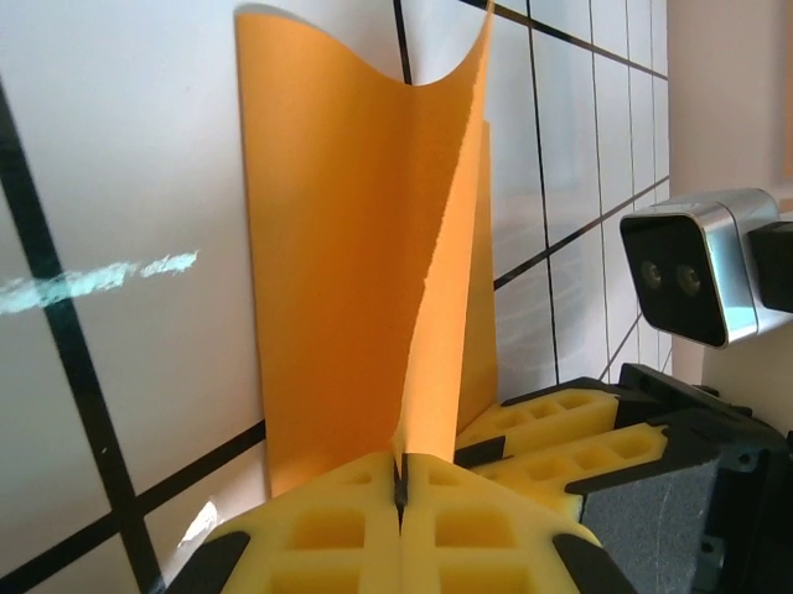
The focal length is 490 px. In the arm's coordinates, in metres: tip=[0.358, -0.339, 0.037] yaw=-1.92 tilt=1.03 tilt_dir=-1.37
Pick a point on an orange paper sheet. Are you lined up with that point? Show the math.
Orange paper sheet: at (362, 160)
Going straight down, the gripper lands at: (308, 454)
Error right in the image ≈ 0.016 m
Error up in the image ≈ 0.069 m
Image right, in the arm's axes = (cos(yaw), sin(yaw)) = (cos(-1.92), sin(-1.92)) = (-0.342, -0.940)
Image up, in the arm's axes = (-sin(yaw), cos(yaw)) = (0.940, -0.342)
Move = error right × image right + error up × image up = 0.016 × (-0.342, -0.940) + 0.069 × (0.940, -0.342) = (0.059, -0.039) m
Goal = tip + move = (0.358, -0.339) + (0.059, -0.039) = (0.417, -0.378) m
Length of the move = √(0.059² + (-0.039)²) = 0.071 m
Lined up (within 0.02 m)? 0.071 ≥ 0.02, so no
